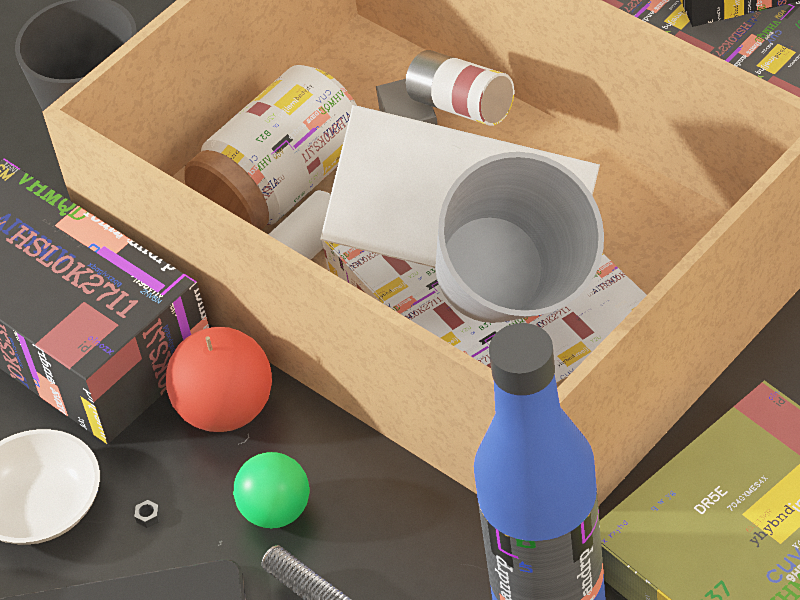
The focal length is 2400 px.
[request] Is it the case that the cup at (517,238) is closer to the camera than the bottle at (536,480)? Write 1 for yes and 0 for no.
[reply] 0
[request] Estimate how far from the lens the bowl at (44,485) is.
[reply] approximately 1.38 m
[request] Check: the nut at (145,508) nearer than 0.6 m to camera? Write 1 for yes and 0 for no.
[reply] 0
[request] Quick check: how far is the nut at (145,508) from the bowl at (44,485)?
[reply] approximately 0.06 m
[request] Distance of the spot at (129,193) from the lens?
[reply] approximately 1.40 m
